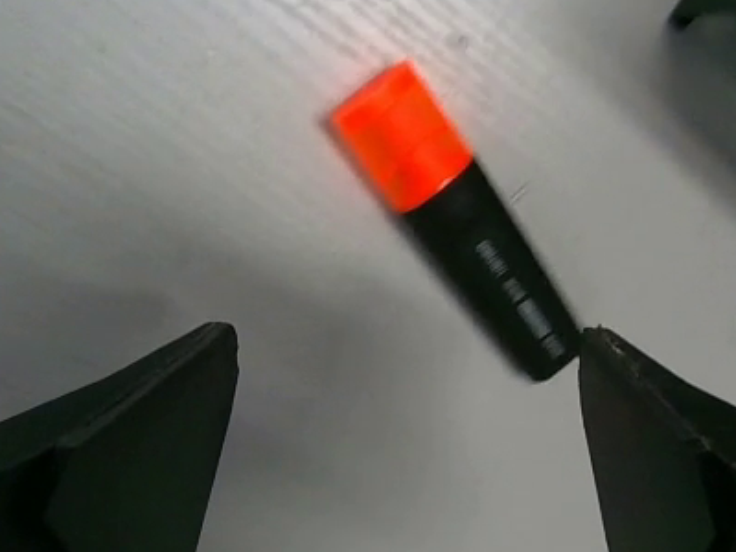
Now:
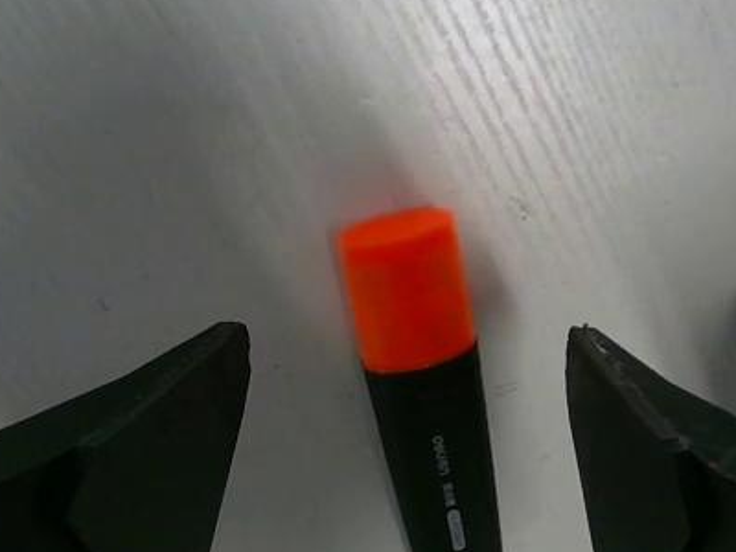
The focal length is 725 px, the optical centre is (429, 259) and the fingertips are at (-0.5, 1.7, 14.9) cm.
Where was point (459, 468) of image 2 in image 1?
[510, 264]
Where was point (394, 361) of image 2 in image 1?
[418, 195]
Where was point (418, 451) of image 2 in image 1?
[468, 262]
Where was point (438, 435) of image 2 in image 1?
[483, 241]
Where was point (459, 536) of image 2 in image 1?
[539, 323]
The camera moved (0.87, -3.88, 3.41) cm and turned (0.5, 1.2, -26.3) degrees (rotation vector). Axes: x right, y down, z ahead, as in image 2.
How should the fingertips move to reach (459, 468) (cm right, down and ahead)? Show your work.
Same point in image 1: (510, 264)
Lens distortion: small
With the camera's turn undone = (510, 264) rotated by (-0.5, -1.2, 26.3) degrees = (483, 302)
Shift in y = 302 - 468 = -166 px
Pixels from centre = 302 - 259 = 43 px
Depth = (focal length × move down - pixels from centre × move ahead) / shift = (725 × (-3.88) - 43 × 3.41) / (-166) = (-2813 - 146.63) / (-166) = -2959.63 / (-166) = 17.8 cm
Right of the camera = (x - centre x) × depth / focal length = (459 - 429) × 17.8 / 725 = 0.7 cm
Down from the camera = (y - centre y) × depth / focal length = (468 - 259) × 17.8 / 725 = 5.1 cm
Offset = (right, down, depth) - fingertips = (0.7, 5.1, 17.8) - (-0.5, 1.7, 14.9) = (1.2, 3.4, 2.9) cm
Between the fingers? no
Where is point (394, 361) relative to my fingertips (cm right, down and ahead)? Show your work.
Same point in image 1: (418, 195)
Lens distortion: small
With the camera's turn undone = (418, 195) rotated by (-0.5, -1.2, 26.3) degrees = (431, 199)
Shift in y = 199 - 361 = -162 px
Pixels from centre = 199 - 259 = -60 px
Depth = (focal length × move down - pixels from centre × move ahead) / shift = (725 × (-3.88) - (-60) × 3.41) / (-162) = (-2813 - (-204.6)) / (-162) = -2608.4 / (-162) = 16.1 cm
Right of the camera = (x - centre x) × depth / focal length = (394 - 429) × 16.1 / 725 = -0.8 cm
Down from the camera = (y - centre y) × depth / focal length = (361 - 259) × 16.1 / 725 = 2.3 cm
Offset = (right, down, depth) - fingertips = (-0.8, 2.3, 16.1) - (-0.5, 1.7, 14.9) = (-0.3, 0.6, 1.2) cm
Between the fingers? maybe
